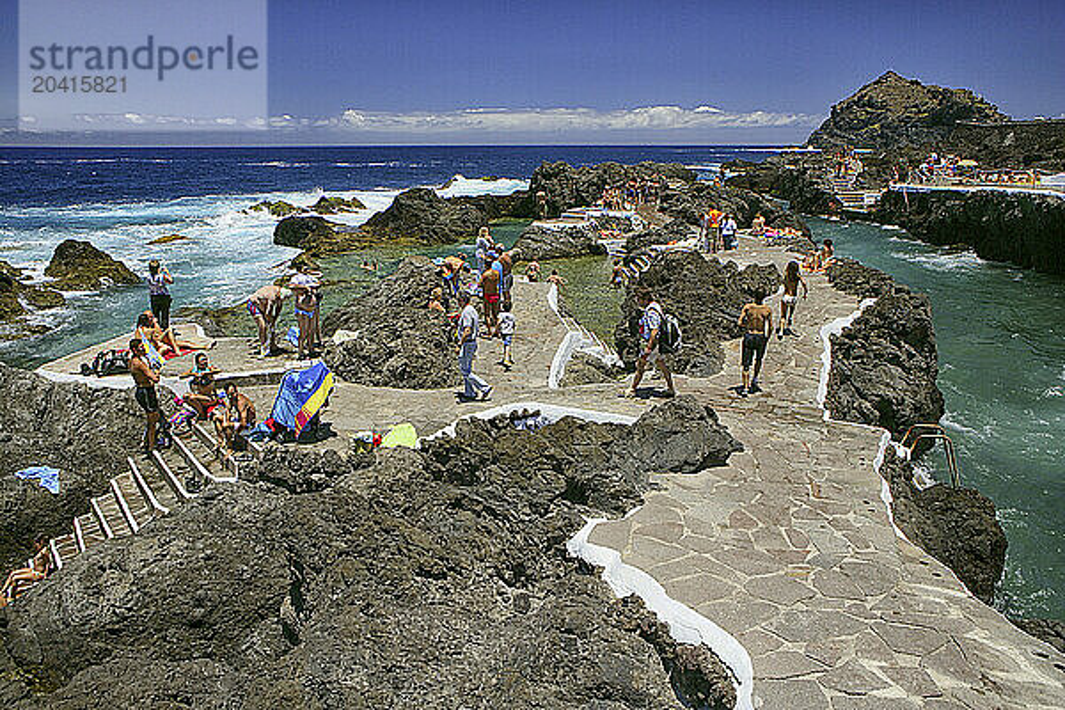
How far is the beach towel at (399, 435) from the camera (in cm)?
842.2
